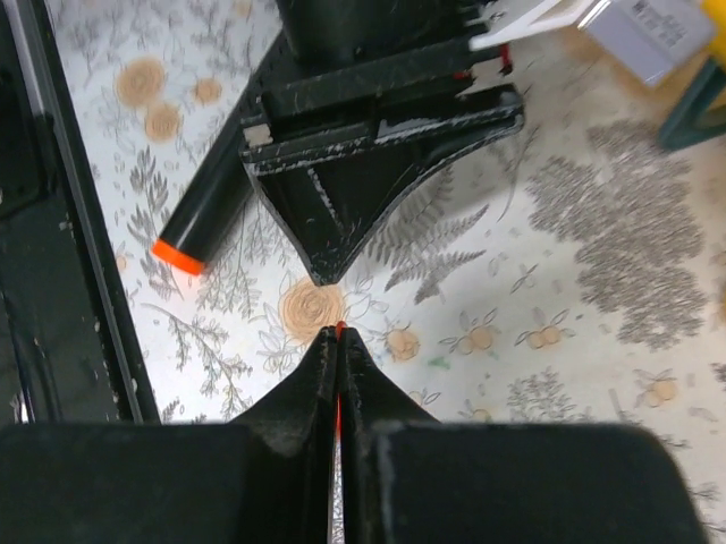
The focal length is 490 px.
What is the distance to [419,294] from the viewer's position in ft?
0.944

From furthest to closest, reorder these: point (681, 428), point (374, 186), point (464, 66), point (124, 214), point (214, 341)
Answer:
point (124, 214), point (214, 341), point (681, 428), point (374, 186), point (464, 66)

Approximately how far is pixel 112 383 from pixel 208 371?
0.066 metres

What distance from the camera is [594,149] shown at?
0.954 feet

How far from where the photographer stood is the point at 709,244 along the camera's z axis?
0.270 m

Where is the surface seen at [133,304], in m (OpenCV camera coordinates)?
(-0.151, 0.021, 0.314)

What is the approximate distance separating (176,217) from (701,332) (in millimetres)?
297

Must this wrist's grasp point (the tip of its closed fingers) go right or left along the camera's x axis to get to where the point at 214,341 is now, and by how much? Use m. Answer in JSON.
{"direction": "left", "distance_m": 0.085}

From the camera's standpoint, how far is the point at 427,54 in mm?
157

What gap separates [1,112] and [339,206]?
31.5 centimetres

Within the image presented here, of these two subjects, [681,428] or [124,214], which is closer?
[681,428]

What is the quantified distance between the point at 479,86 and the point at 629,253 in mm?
157

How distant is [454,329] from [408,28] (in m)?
0.167

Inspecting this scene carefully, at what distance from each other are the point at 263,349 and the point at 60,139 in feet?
0.742

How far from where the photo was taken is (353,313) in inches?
11.47

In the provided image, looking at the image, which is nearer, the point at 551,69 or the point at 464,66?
the point at 464,66

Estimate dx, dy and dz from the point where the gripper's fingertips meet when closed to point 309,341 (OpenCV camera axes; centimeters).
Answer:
(-2.5, 2.2, 14.3)

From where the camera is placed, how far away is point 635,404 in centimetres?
25.9

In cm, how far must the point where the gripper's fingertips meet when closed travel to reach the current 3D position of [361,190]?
7.2

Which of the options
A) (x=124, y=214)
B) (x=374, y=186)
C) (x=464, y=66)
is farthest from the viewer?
(x=124, y=214)

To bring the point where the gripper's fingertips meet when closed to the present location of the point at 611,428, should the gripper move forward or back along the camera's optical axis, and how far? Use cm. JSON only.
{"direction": "back", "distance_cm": 11.4}

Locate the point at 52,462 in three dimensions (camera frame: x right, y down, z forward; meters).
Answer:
(-0.021, 0.013, 0.031)

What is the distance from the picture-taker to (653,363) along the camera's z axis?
262mm

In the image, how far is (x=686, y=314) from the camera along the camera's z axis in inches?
10.41

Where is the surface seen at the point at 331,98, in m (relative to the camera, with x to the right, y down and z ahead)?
(-0.011, -0.058, 0.165)

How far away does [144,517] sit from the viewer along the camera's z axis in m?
0.030
